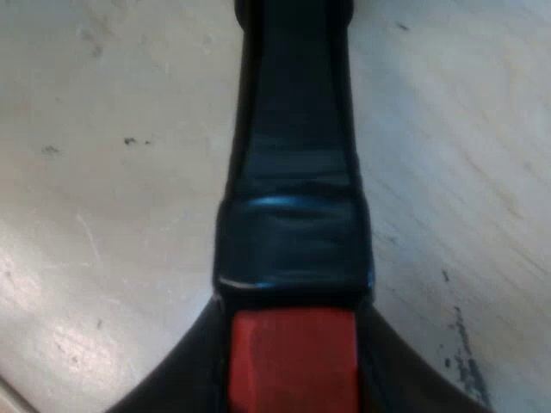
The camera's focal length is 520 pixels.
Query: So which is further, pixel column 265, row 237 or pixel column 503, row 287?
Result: Pixel column 503, row 287 is further.
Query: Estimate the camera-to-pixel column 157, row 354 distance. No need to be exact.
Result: Around 16 cm.
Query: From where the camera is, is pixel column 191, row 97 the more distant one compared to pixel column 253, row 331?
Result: yes
